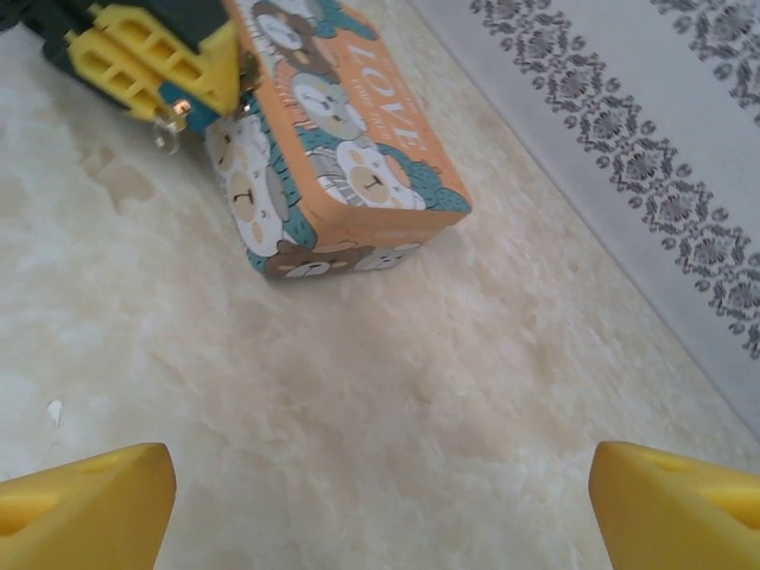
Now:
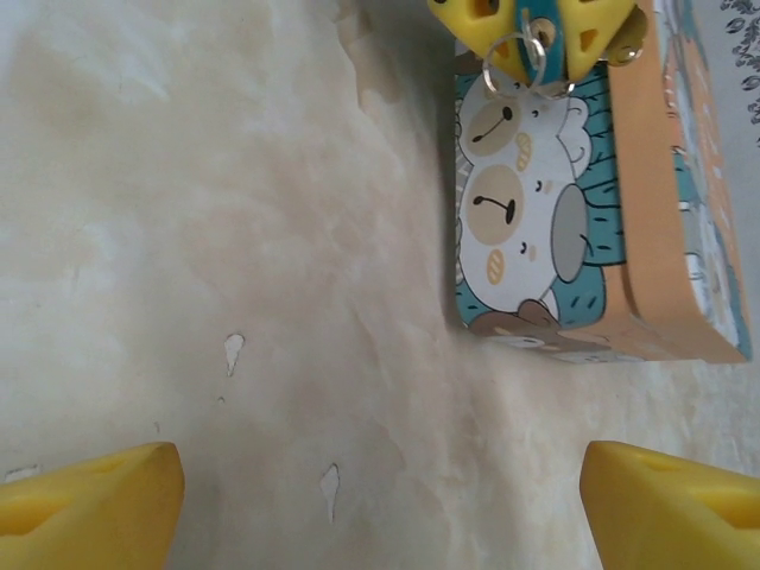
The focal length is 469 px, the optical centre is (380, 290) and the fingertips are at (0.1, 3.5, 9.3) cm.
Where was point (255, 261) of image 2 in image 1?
[58, 347]
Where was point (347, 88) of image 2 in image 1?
[103, 205]
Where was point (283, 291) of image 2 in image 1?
[86, 359]
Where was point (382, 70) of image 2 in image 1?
[133, 180]
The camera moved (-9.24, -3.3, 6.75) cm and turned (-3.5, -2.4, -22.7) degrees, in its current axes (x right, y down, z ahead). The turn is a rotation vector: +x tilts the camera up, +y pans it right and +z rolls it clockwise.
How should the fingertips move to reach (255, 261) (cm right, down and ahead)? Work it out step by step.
In image 1: (58, 347)
Lens distortion: small
Without the rotation = (58, 347) rotated by (3.5, 2.4, 22.7) degrees = (93, 196)
Shift in x = 93 - 255 = -162 px
Pixels from centre = 93 - 380 = -287 px
Depth = (focal length · move right - pixels from centre · move ahead) / shift = (469 · (-9.24) - (-287) · 6.75) / (-162) = (-4333.56 - (-1937.25)) / (-162) = -2396.31 / (-162) = 14.8 cm
Right of the camera = (x - centre x) · depth / focal length = (255 - 380) · 14.8 / 469 = -3.9 cm
Down from the camera = (y - centre y) · depth / focal length = (261 - 290) · 14.8 / 469 = -0.9 cm
Offset = (right, down, depth) - fingertips = (-3.9, -0.9, 14.8) - (0.1, 3.5, 9.3) = (-4.0, -4.4, 5.5) cm
Between the fingers? no
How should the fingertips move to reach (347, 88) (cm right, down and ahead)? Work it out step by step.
In image 1: (103, 205)
Lens distortion: small
Without the rotation = (103, 205) rotated by (3.5, 2.4, 22.7) degrees = (182, 81)
Shift in x = 182 - 347 = -165 px
Pixels from centre = 182 - 380 = -198 px
Depth = (focal length · move right - pixels from centre · move ahead) / shift = (469 · (-9.24) - (-198) · 6.75) / (-165) = (-4333.56 - (-1336.5)) / (-165) = -2997.06 / (-165) = 18.2 cm
Right of the camera = (x - centre x) · depth / focal length = (347 - 380) · 18.2 / 469 = -1.3 cm
Down from the camera = (y - centre y) · depth / focal length = (88 - 290) · 18.2 / 469 = -7.8 cm
Offset = (right, down, depth) - fingertips = (-1.3, -7.8, 18.2) - (0.1, 3.5, 9.3) = (-1.4, -11.3, 8.9) cm
Between the fingers? no
